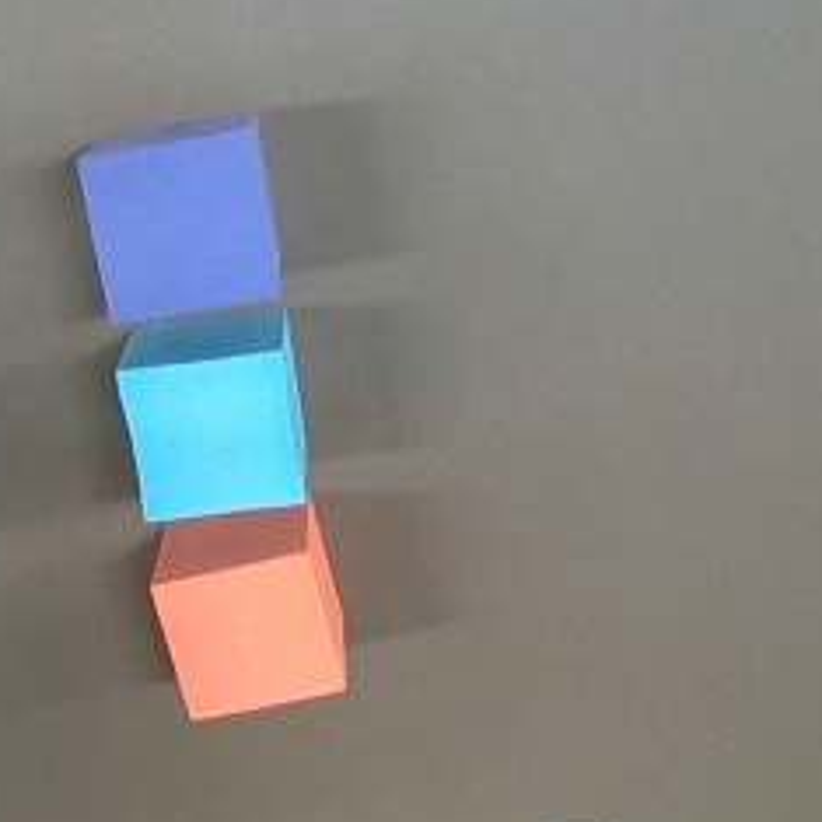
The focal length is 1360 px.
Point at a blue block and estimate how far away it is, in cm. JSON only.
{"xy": [180, 190], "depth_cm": 46.2}
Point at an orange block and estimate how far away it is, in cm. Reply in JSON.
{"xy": [243, 582], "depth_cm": 50.6}
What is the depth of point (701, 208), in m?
0.512
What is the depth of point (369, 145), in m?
0.512
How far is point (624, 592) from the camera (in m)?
0.563
